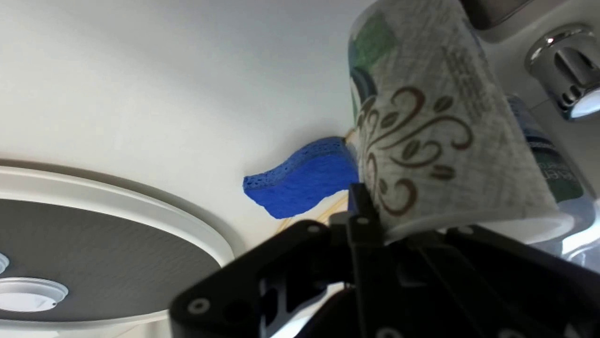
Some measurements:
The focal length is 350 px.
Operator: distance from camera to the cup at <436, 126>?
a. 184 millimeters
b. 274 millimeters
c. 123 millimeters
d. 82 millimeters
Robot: c
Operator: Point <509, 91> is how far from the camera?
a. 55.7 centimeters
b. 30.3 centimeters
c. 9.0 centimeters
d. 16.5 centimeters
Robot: b
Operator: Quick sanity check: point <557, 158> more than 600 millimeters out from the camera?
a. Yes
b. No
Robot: b
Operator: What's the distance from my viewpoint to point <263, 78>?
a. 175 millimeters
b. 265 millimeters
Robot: b
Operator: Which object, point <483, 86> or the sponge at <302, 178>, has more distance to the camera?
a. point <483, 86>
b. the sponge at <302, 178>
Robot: b
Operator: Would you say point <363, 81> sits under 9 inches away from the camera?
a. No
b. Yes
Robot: b
